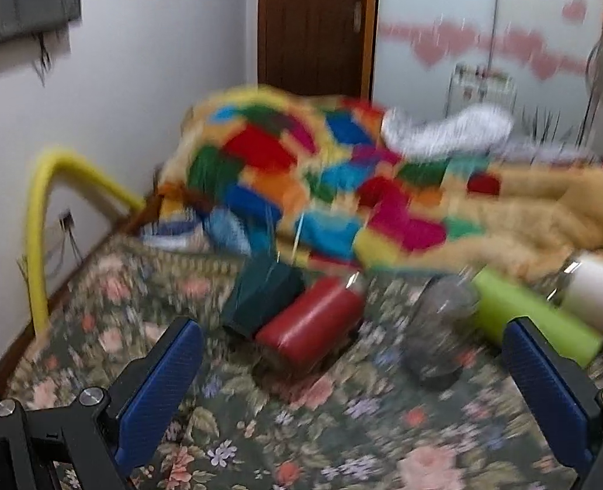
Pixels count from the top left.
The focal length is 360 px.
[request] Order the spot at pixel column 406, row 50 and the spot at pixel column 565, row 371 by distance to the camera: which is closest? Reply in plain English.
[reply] The spot at pixel column 565, row 371 is closest.
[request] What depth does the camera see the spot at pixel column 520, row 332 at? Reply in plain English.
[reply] I'd estimate 3.5 in.
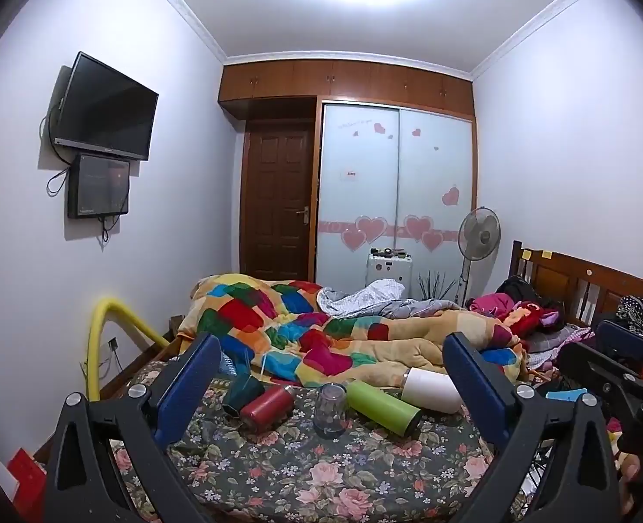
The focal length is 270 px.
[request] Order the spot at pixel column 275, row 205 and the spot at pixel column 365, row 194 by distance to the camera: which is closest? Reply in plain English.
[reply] The spot at pixel column 365, row 194 is closest.
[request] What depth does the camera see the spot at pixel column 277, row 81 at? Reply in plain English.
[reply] I'd estimate 83.7 in.
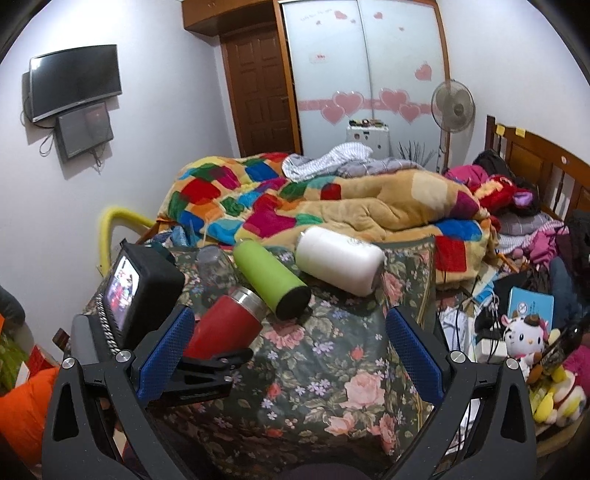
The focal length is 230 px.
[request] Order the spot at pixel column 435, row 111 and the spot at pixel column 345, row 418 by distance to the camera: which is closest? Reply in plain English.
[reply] The spot at pixel column 345, row 418 is closest.
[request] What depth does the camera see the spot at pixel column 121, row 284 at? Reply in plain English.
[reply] I'd estimate 5.6 in.
